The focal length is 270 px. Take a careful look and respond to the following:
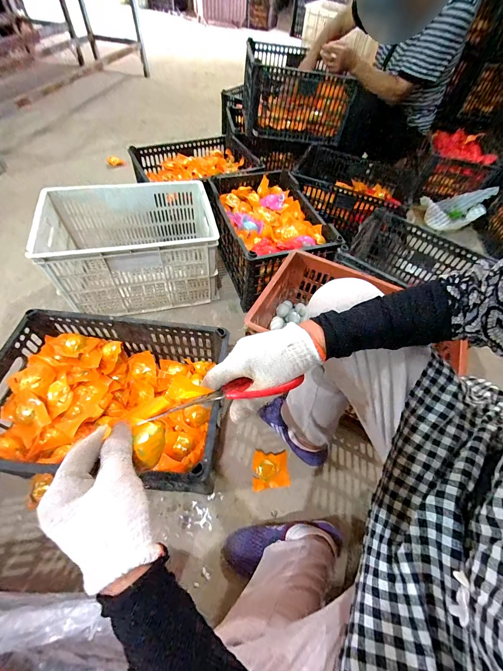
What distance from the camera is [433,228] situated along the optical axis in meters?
1.267

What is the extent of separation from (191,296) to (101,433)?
0.714 meters

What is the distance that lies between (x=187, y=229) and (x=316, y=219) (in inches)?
18.64

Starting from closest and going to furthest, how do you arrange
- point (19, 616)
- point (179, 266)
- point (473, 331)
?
1. point (473, 331)
2. point (19, 616)
3. point (179, 266)

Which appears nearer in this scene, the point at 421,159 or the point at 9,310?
the point at 9,310

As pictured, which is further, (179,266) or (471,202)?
(471,202)

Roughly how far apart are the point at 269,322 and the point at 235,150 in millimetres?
887

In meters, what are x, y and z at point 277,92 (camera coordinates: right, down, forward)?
(0.105, -0.987, 1.116)

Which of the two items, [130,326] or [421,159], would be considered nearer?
[130,326]

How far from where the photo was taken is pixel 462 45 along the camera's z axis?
1067 millimetres

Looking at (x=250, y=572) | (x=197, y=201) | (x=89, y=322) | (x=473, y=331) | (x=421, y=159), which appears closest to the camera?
(x=473, y=331)

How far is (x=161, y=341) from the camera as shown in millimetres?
653

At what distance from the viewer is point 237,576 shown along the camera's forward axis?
0.538 metres

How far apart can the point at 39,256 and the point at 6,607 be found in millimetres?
651

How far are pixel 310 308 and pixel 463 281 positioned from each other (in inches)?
7.24

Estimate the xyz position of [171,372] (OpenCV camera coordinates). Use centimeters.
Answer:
(-20.3, 9.4, 69.7)

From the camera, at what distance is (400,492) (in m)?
0.350

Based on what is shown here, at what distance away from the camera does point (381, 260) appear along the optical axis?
3.356 ft

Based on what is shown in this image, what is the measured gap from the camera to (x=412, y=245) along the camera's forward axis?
91.7cm

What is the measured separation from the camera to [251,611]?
345 millimetres

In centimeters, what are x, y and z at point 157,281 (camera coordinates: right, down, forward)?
(-28.5, -16.4, 83.5)

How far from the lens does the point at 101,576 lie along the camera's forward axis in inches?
7.87

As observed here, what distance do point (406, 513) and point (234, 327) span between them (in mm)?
644
